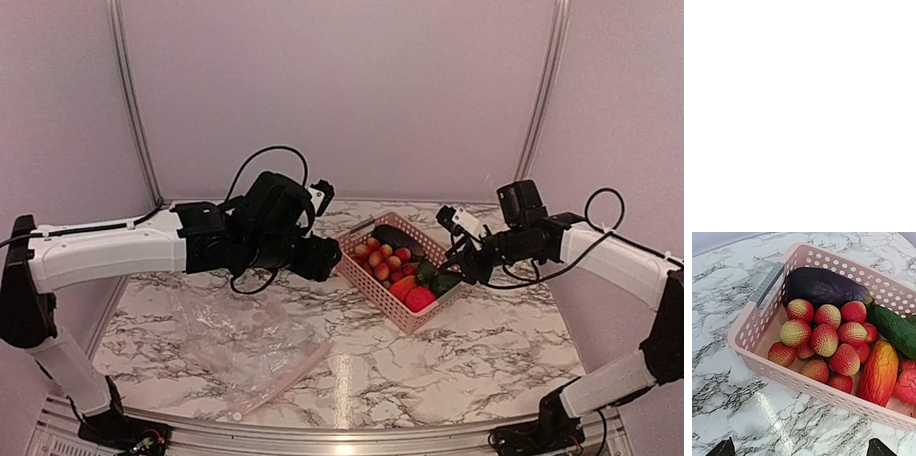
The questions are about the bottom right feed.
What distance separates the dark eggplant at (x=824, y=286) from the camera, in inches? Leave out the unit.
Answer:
11.1
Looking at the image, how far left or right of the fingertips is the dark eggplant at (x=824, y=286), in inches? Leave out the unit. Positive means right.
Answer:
1.4
